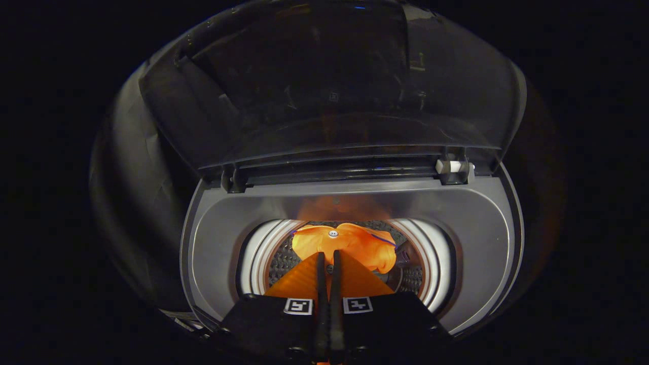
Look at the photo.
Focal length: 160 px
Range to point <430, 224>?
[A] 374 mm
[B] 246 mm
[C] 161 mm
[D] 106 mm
C
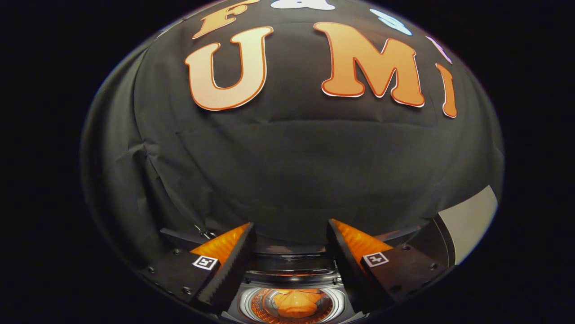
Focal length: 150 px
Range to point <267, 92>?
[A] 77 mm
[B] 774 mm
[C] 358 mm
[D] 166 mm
C
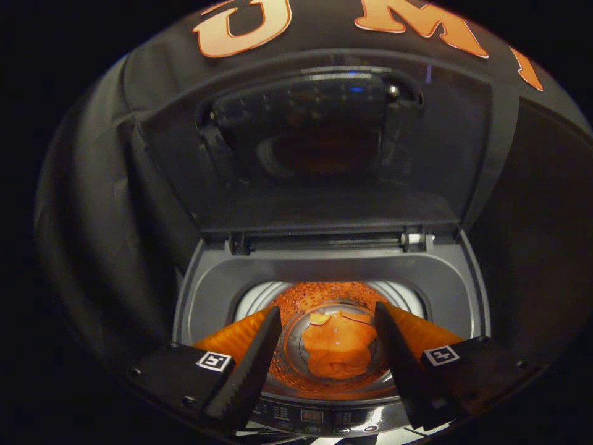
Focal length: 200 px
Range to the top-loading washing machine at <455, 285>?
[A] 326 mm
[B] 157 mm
B
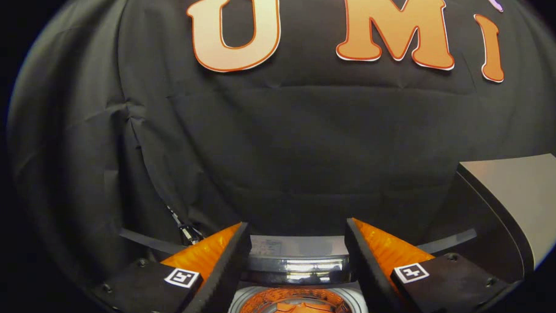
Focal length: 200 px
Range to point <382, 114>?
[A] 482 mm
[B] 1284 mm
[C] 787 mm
A
